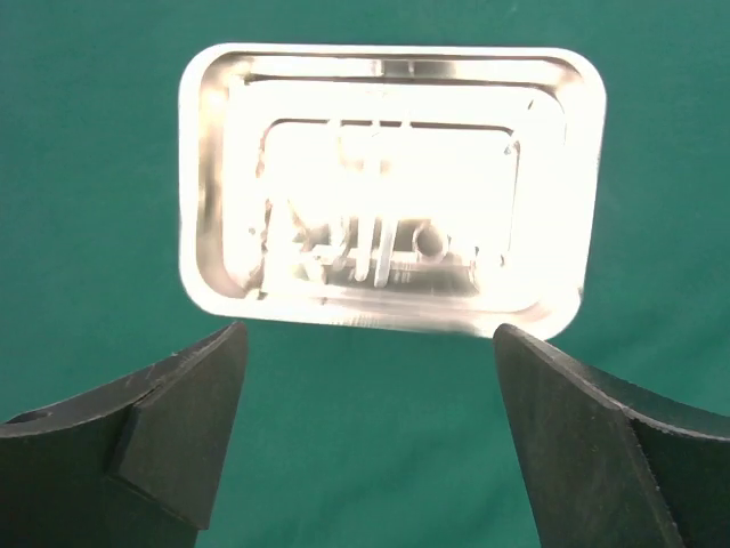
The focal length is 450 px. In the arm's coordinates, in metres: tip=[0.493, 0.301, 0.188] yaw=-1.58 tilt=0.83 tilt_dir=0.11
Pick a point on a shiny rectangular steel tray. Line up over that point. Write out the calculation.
Shiny rectangular steel tray: pixel (379, 187)
Going straight down, the gripper lands at: (404, 294)
Error right in the image ≈ -0.018 m
Error up in the image ≈ 0.073 m
Image right, in the arm's axes = (cos(yaw), sin(yaw)) = (cos(-1.58), sin(-1.58)) = (-0.009, -1.000)
Image up, in the arm's axes = (-sin(yaw), cos(yaw)) = (1.000, -0.009)
Move = error right * image right + error up * image up = -0.018 * (-0.009, -1.000) + 0.073 * (1.000, -0.009) = (0.073, 0.017) m
Goal = tip + move = (0.493, 0.301) + (0.073, 0.017) = (0.566, 0.318) m
Length of the move = sqrt(0.073^2 + 0.017^2) = 0.075 m
Lined up before the move (within 0.02 m)? 0.075 >= 0.02, so no
